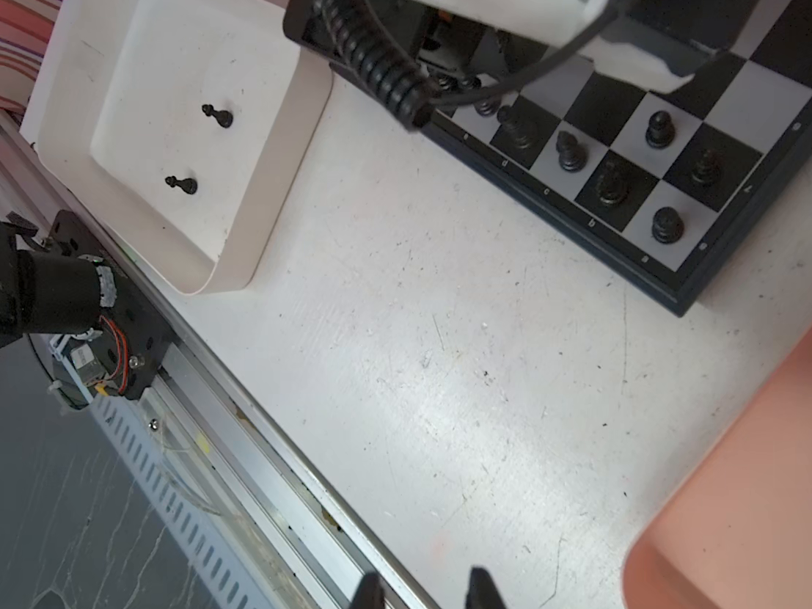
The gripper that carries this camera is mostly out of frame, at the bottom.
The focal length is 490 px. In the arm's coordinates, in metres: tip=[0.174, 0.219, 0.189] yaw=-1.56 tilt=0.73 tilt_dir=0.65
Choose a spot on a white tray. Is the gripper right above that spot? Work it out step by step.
White tray: pixel (274, 183)
Where the gripper would land: (578, 453)
Error right in the image: about -0.190 m
Error up in the image: about 0.157 m
Image right, in the arm's axes = (cos(yaw), sin(yaw)) = (cos(-1.56), sin(-1.56)) = (0.011, -1.000)
Image up, in the arm's axes = (-sin(yaw), cos(yaw)) = (1.000, 0.011)
Move = error right * image right + error up * image up = -0.190 * (0.011, -1.000) + 0.157 * (1.000, 0.011) = (0.155, 0.192) m
Target = tip + move = (0.174, 0.219) + (0.155, 0.192) = (0.329, 0.411) m
Distance to move = sqrt(0.155^2 + 0.192^2) = 0.247 m
Lined up (within 0.02 m)? 0.247 >= 0.02, so no
